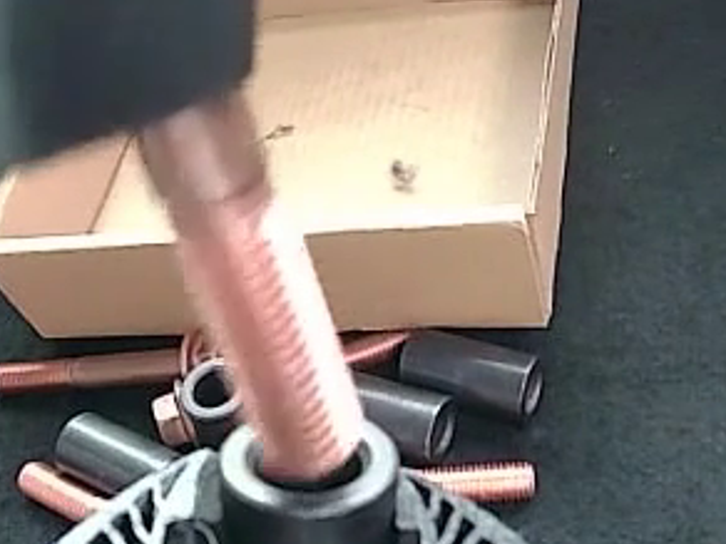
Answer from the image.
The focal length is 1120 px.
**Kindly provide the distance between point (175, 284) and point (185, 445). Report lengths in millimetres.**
45 millimetres

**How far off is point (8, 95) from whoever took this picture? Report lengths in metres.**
0.061 metres

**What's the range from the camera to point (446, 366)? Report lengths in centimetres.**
29.8 centimetres

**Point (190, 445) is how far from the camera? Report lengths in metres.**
0.301 metres

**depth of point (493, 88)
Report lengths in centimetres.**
36.8 centimetres

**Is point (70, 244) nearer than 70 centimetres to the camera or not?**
yes

